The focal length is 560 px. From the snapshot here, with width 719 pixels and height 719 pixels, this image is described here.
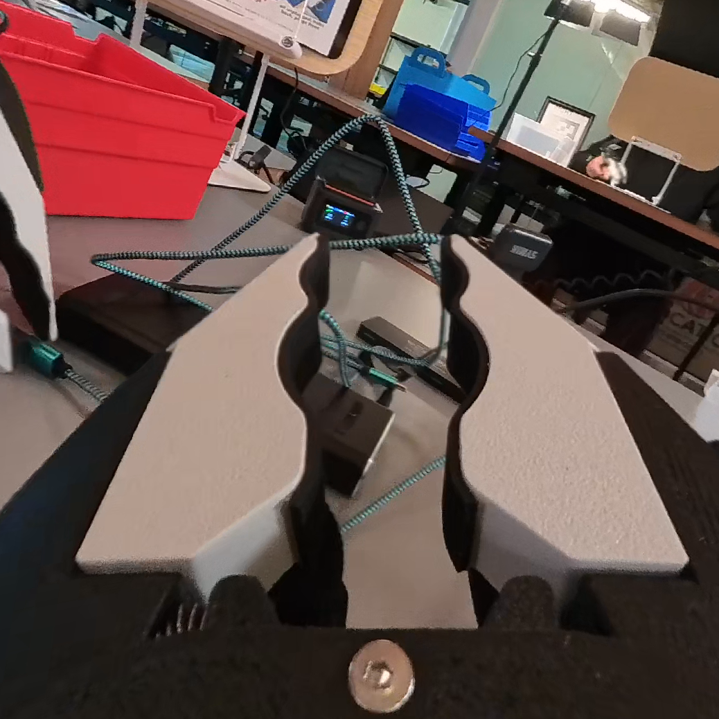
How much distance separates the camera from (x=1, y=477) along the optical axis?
20.6 centimetres

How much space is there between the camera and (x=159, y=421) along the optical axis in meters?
0.085

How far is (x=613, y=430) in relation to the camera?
8.0cm

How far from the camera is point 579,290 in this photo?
1.830 metres

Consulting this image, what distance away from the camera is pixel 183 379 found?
92 millimetres

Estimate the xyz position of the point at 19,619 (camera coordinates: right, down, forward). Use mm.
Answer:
(-35, 26, 65)

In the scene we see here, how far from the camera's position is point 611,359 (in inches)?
3.59

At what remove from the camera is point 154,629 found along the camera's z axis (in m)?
0.063

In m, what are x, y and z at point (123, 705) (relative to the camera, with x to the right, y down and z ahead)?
(-0.020, 0.029, 0.054)

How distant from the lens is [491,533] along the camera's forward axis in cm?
7.2

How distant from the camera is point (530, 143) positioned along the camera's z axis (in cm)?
200.4

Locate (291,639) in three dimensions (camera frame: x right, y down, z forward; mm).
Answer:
(-6, 26, 57)
